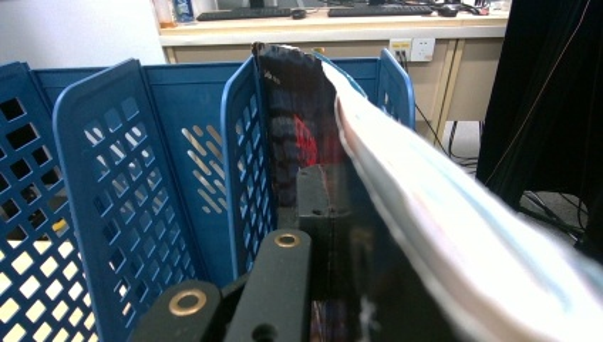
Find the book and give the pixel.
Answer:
[299, 134]

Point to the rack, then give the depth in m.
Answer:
[107,185], 0.180 m

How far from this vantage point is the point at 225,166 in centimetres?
13.8

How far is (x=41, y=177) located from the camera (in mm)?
246

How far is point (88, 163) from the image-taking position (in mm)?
165

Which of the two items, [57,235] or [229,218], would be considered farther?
[57,235]

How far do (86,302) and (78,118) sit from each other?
196mm

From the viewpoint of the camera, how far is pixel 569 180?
3.699ft

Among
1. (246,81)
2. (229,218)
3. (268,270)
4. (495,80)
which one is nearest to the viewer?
(268,270)

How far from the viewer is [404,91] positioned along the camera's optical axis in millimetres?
139

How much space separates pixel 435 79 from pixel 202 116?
1272 millimetres

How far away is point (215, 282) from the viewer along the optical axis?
0.327 metres

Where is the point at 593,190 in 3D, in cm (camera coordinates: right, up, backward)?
(103.1, -6.9, -108.0)

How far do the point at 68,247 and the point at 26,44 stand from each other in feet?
5.102

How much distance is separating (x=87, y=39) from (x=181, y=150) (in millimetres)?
1408

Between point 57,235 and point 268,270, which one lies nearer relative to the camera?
point 268,270

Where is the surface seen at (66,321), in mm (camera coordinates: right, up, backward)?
(-189, -121, -248)

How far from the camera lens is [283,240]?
0.071m

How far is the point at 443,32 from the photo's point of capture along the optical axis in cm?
116.5
